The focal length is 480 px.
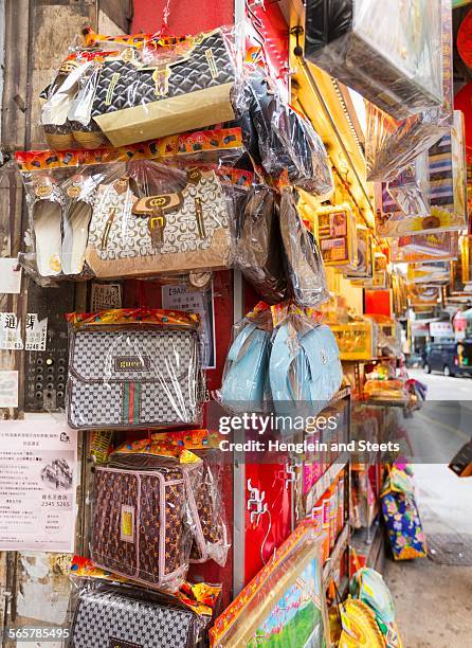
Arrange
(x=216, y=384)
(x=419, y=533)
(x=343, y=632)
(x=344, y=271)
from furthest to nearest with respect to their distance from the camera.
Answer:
(x=419, y=533)
(x=344, y=271)
(x=343, y=632)
(x=216, y=384)

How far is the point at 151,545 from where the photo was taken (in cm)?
120

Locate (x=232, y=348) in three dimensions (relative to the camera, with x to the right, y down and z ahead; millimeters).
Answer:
(-11, 72, 1379)

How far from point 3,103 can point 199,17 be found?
0.74 m

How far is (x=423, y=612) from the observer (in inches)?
136

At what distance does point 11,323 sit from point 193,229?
2.74ft

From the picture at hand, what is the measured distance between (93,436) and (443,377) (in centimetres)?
1032

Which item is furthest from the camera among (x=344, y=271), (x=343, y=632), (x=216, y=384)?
(x=344, y=271)

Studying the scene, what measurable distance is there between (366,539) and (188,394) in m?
3.23

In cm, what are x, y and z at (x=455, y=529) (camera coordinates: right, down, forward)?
(227, 213, 491)

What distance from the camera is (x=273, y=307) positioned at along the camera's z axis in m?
1.47

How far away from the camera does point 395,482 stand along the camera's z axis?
4.37 m

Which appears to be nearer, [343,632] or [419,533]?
[343,632]

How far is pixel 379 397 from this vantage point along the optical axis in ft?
14.6

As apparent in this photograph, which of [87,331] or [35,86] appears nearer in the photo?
[87,331]

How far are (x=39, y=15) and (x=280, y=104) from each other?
3.21 ft

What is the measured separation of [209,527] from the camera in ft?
4.46

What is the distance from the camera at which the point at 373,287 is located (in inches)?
203

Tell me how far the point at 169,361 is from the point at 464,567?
4.09 meters

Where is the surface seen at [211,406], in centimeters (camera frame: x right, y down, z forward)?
(-8, 26, 152)

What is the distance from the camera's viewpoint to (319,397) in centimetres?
151

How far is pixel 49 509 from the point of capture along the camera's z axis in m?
1.58

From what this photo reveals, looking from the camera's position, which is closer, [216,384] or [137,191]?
[137,191]
